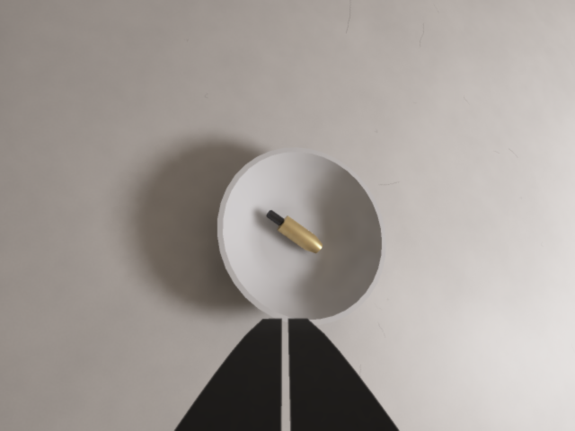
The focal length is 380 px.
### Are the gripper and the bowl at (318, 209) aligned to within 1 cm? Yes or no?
No.

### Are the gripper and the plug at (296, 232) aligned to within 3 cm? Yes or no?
Yes.

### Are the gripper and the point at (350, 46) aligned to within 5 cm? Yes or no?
No.

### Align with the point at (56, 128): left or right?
Left.

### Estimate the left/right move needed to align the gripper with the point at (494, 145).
Right 185 mm.

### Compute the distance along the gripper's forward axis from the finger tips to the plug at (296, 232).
About 110 mm.

